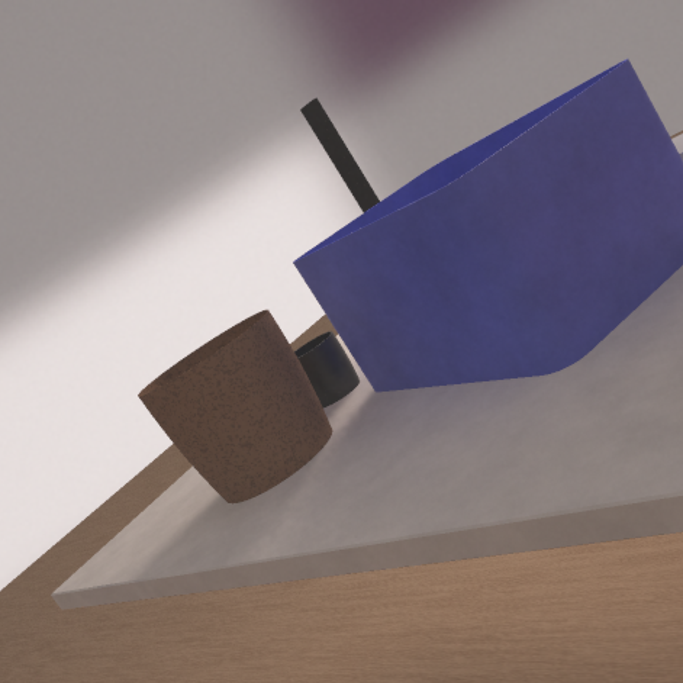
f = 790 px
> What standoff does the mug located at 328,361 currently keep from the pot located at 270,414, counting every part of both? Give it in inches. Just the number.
2.1
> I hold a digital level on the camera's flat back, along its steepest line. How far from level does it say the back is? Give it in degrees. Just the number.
80
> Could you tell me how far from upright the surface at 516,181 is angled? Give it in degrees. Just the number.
0
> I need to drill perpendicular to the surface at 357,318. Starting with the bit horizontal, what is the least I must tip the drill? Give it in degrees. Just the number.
0
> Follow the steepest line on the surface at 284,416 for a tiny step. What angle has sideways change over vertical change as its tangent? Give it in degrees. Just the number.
6
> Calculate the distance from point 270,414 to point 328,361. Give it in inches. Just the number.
8.8
